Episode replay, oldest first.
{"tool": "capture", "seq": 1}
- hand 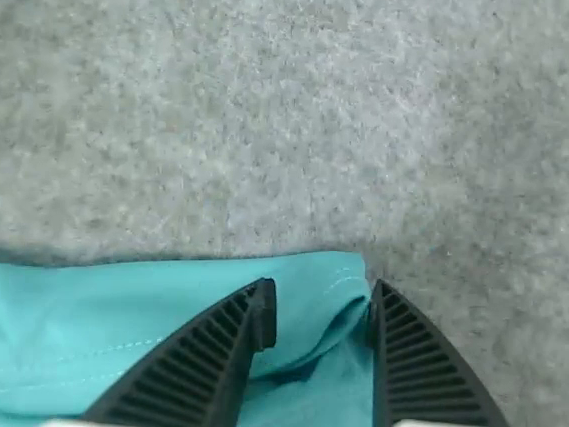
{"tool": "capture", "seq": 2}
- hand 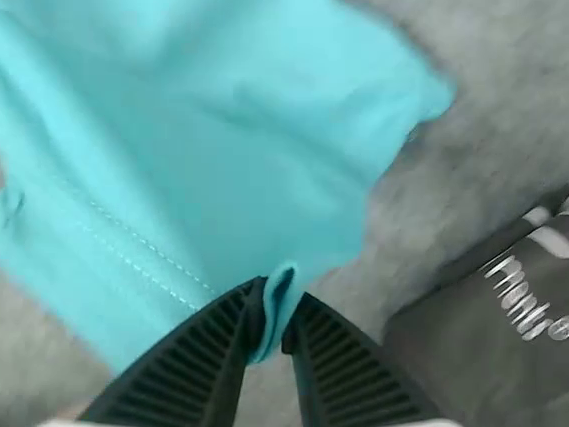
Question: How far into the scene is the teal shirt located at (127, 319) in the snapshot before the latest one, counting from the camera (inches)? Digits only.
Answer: 5.5

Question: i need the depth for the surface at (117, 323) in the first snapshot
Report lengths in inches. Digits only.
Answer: 5.5

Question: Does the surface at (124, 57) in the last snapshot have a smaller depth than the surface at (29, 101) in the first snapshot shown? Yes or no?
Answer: no

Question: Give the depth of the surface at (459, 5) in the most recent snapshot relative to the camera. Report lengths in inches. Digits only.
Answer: 9.3

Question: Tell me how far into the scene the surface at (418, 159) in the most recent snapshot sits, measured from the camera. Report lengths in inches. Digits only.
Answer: 9.9

